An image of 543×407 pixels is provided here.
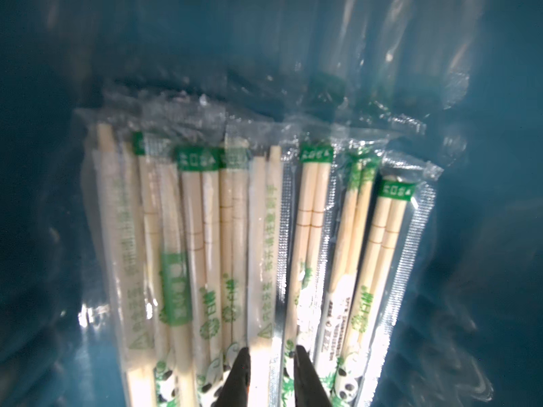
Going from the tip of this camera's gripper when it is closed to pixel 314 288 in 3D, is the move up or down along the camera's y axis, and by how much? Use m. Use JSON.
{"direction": "up", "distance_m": 0.022}

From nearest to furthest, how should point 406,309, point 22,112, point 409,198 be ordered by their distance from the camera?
point 22,112 < point 409,198 < point 406,309

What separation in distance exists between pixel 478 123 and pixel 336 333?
9.3 cm

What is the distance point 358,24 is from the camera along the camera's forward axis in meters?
0.072

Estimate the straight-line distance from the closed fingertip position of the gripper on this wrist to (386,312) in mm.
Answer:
52

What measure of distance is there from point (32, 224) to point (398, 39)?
130mm

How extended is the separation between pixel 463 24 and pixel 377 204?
0.059 metres

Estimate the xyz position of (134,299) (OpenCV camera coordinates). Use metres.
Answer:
(-0.047, 0.031, 0.077)

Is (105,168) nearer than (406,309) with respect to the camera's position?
Yes

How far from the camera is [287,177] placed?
84mm

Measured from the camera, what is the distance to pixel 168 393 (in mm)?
89

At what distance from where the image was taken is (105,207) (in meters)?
0.068

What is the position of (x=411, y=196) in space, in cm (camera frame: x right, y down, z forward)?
(5.3, -0.2, 8.7)

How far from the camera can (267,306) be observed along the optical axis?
88 mm

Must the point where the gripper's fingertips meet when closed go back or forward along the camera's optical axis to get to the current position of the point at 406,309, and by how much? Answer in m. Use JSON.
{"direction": "forward", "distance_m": 0.018}

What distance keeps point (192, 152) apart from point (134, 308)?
5.4 centimetres

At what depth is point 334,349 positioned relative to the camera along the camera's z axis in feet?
0.323

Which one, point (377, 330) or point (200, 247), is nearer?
point (200, 247)

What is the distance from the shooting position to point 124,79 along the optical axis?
0.069 metres

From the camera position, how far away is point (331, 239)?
0.287 ft

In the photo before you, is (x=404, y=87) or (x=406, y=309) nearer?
(x=404, y=87)

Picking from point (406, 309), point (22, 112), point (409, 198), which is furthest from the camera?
point (406, 309)

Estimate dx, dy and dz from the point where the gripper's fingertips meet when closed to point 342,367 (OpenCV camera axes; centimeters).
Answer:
(3.2, 1.7, 0.8)

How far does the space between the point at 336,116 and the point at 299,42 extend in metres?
0.025

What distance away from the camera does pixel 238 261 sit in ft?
0.276

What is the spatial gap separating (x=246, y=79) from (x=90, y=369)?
121 mm

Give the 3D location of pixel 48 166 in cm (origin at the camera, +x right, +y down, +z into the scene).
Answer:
(-6.7, -1.1, 6.9)
